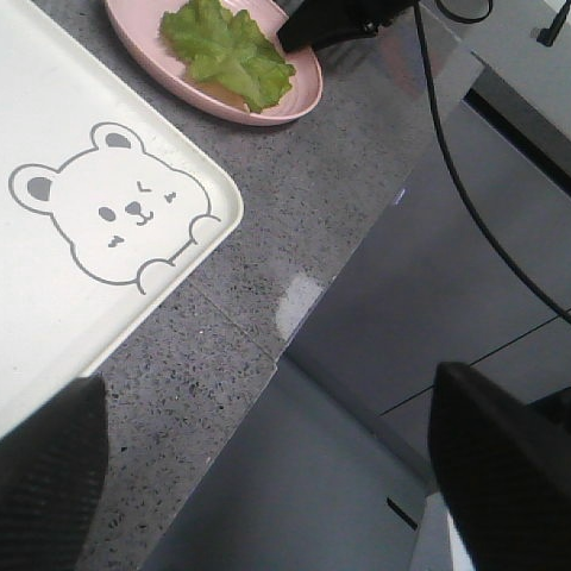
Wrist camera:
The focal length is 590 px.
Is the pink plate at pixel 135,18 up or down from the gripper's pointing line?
up

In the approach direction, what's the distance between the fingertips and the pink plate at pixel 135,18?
roughly 39.8 centimeters

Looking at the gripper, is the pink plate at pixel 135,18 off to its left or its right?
left

